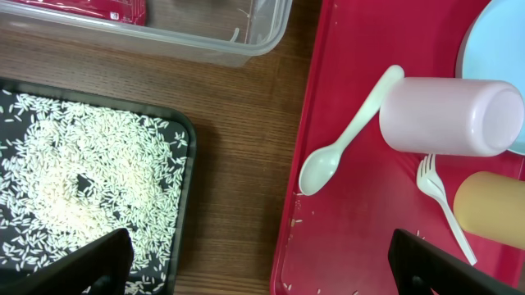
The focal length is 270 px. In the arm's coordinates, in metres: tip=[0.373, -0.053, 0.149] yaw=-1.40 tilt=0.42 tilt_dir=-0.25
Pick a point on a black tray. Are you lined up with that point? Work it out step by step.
Black tray: pixel (15, 86)
Spot straight below the gripper: (231, 171)
Gap right in the image: about -0.173 m
Gap up in the image: about 0.073 m
Image right, in the arm's axes = (cos(yaw), sin(yaw)) = (cos(-1.40), sin(-1.40)) = (0.170, -0.985)
Image up, in the arm's axes = (-sin(yaw), cos(yaw)) = (0.985, 0.170)
Move = gap right * image right + gap up * image up = -0.173 * (0.170, -0.985) + 0.073 * (0.985, 0.170) = (0.042, 0.183) m
New position = tip + move = (0.373, -0.053) + (0.042, 0.183) = (0.415, 0.130) m
Distance to move = sqrt(0.042^2 + 0.183^2) = 0.188 m
Lined up (within 0.02 m)? 0.188 >= 0.02, so no
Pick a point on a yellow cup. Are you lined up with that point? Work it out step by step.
Yellow cup: pixel (489, 201)
Spot straight below the gripper: (231, 171)
Gap right in the image: about 0.260 m
Gap up in the image: about -0.032 m
Image right, in the arm's axes = (cos(yaw), sin(yaw)) = (cos(-1.40), sin(-1.40)) = (0.170, -0.985)
Image up, in the arm's axes = (-sin(yaw), cos(yaw)) = (0.985, 0.170)
Move = gap right * image right + gap up * image up = 0.260 * (0.170, -0.985) + (-0.032) * (0.985, 0.170) = (0.013, -0.262) m
New position = tip + move = (0.373, -0.053) + (0.013, -0.262) = (0.386, -0.315) m
Distance to move = sqrt(0.013^2 + (-0.262)^2) = 0.262 m
Lined up (within 0.02 m)? 0.262 >= 0.02, so no
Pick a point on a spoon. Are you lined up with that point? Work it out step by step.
Spoon: pixel (321, 163)
Spot straight below the gripper: (231, 171)
Gap right in the image: about 0.087 m
Gap up in the image: about 0.007 m
Image right, in the arm's axes = (cos(yaw), sin(yaw)) = (cos(-1.40), sin(-1.40)) = (0.170, -0.985)
Image up, in the arm's axes = (-sin(yaw), cos(yaw)) = (0.985, 0.170)
Move = gap right * image right + gap up * image up = 0.087 * (0.170, -0.985) + 0.007 * (0.985, 0.170) = (0.022, -0.085) m
New position = tip + move = (0.373, -0.053) + (0.022, -0.085) = (0.395, -0.138) m
Distance to move = sqrt(0.022^2 + (-0.085)^2) = 0.088 m
Lined up (within 0.02 m)? 0.088 >= 0.02, so no
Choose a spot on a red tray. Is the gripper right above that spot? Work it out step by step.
Red tray: pixel (376, 33)
Spot straight below the gripper: (231, 171)
Gap right in the image: about 0.143 m
Gap up in the image: about 0.138 m
Image right, in the arm's axes = (cos(yaw), sin(yaw)) = (cos(-1.40), sin(-1.40)) = (0.170, -0.985)
Image up, in the arm's axes = (-sin(yaw), cos(yaw)) = (0.985, 0.170)
Move = gap right * image right + gap up * image up = 0.143 * (0.170, -0.985) + 0.138 * (0.985, 0.170) = (0.160, -0.117) m
New position = tip + move = (0.373, -0.053) + (0.160, -0.117) = (0.533, -0.170) m
Distance to move = sqrt(0.160^2 + (-0.117)^2) = 0.198 m
Lined up (within 0.02 m)? 0.198 >= 0.02, so no
